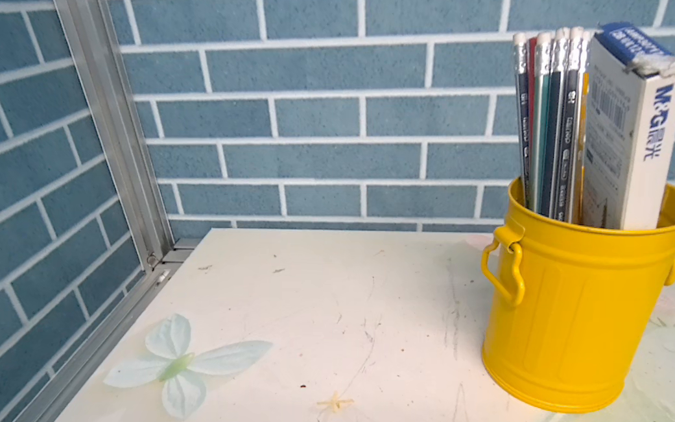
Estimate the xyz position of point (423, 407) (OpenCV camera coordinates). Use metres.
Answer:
(0.055, 0.118, 0.260)

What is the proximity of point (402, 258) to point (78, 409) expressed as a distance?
11.32 inches

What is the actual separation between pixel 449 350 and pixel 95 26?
1.378ft

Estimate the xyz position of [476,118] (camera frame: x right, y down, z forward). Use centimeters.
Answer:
(13.5, -7.9, 44.3)

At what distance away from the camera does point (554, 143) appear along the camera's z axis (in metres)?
0.244

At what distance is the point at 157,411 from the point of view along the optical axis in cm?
27.1

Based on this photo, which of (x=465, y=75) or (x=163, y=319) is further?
(x=465, y=75)

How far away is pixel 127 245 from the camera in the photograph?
50.1 cm

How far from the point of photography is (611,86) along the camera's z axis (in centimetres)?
21.1

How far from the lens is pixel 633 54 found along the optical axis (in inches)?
7.75

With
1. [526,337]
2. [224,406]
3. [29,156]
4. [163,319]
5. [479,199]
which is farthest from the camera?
[479,199]

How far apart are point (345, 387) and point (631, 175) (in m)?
0.197

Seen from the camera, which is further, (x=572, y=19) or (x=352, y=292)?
(x=572, y=19)

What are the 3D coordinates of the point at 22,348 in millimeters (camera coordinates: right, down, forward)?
(-272, 112, 371)

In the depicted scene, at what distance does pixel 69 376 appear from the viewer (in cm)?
31.8

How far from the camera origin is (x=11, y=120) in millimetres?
385

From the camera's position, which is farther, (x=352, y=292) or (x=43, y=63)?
(x=43, y=63)

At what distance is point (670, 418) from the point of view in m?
0.244

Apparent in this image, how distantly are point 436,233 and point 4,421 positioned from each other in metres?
0.425

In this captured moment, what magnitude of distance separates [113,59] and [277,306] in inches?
11.31

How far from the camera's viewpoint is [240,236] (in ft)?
1.593

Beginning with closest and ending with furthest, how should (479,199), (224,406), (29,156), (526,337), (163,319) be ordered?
(526,337), (224,406), (163,319), (29,156), (479,199)
